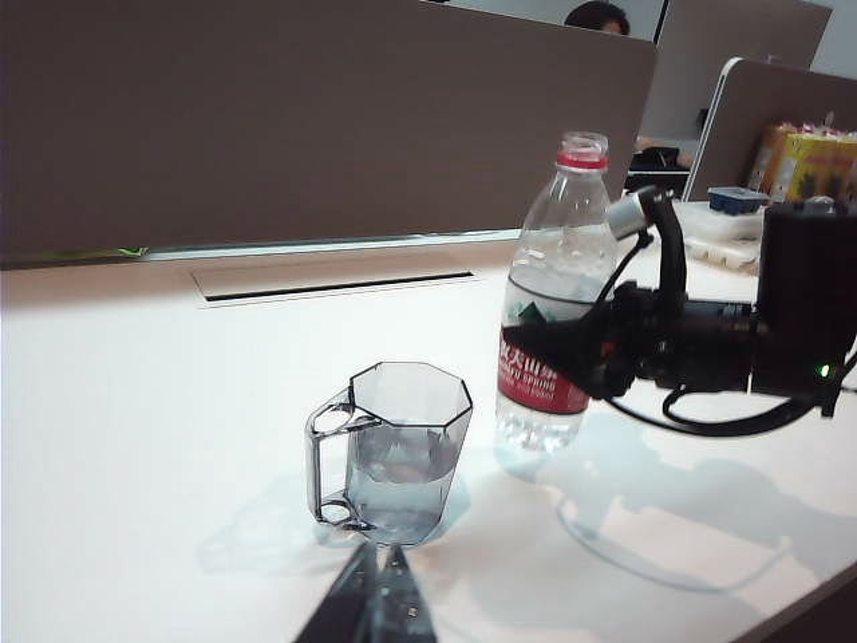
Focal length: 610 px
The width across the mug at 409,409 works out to 10 cm.
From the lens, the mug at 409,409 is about 42 cm away.
